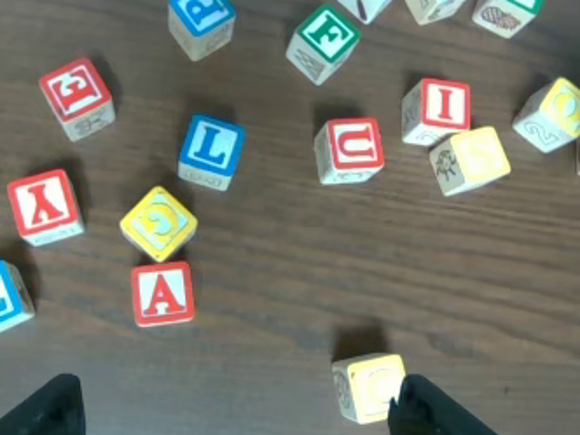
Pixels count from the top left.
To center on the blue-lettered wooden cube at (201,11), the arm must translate left.
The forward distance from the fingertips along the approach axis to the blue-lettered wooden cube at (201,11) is 27.4 cm.
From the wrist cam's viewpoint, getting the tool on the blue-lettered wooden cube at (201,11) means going up.
